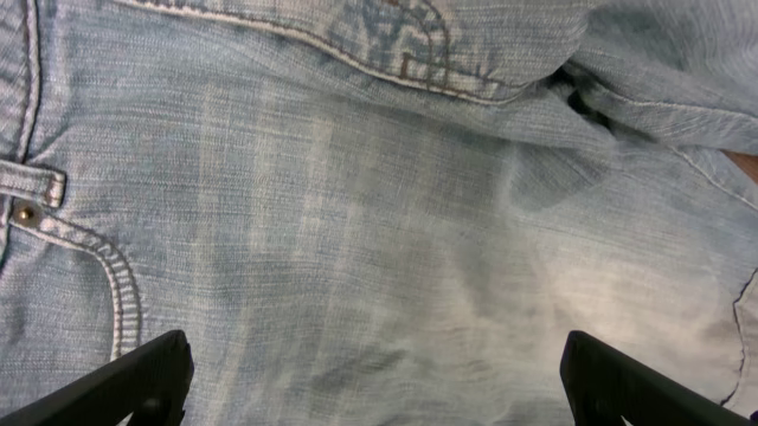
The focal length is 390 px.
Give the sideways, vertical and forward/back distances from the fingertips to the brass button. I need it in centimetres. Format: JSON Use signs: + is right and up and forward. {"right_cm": -13.3, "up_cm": 0.9, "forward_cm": 5.9}
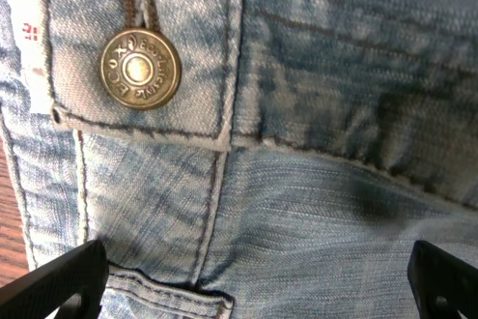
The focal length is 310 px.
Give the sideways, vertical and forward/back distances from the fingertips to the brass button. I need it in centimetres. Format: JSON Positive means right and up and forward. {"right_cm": -3.0, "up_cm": 5.6, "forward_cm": 1.2}
